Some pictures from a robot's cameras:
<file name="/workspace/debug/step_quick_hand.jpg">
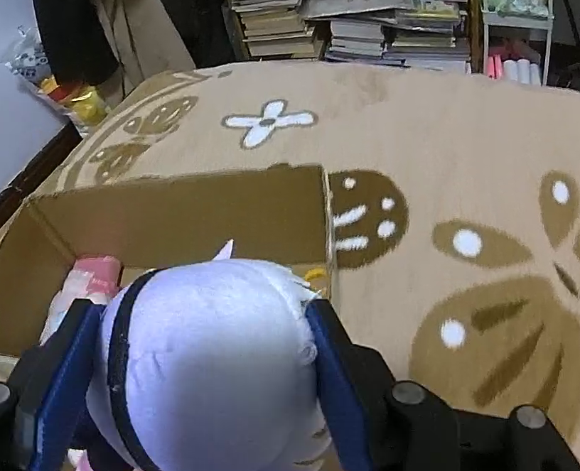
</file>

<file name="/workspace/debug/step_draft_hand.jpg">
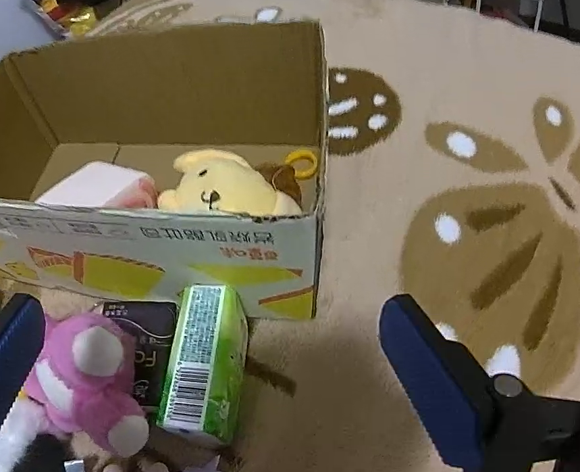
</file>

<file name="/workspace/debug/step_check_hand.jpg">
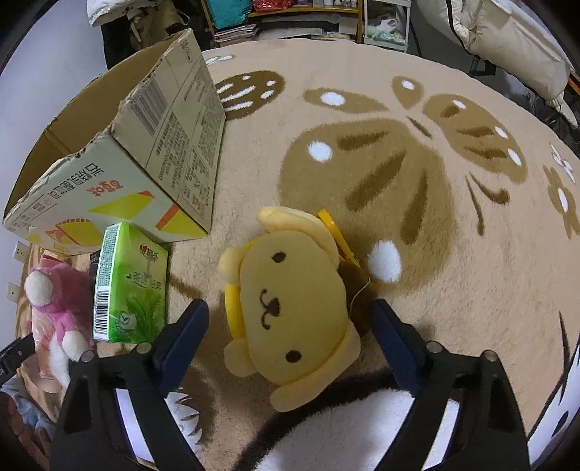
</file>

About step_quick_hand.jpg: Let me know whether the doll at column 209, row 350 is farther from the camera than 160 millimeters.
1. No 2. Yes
1
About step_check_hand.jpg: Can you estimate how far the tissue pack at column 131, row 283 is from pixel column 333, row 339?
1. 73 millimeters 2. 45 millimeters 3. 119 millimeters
3
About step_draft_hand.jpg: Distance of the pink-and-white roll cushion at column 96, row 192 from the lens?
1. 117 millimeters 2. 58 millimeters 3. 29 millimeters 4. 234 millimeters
4
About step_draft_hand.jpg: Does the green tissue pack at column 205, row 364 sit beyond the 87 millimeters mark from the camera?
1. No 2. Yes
2
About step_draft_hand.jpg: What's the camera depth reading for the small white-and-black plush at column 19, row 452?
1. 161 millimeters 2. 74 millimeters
1
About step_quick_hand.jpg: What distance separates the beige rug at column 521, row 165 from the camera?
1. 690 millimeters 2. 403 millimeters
2
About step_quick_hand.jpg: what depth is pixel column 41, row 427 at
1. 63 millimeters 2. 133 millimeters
1
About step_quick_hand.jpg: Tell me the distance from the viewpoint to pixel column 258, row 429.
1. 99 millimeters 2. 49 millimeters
1
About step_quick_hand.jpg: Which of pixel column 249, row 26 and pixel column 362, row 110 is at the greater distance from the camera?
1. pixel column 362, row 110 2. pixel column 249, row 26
2
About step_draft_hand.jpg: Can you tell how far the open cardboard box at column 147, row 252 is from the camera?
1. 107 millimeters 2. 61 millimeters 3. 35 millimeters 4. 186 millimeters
4
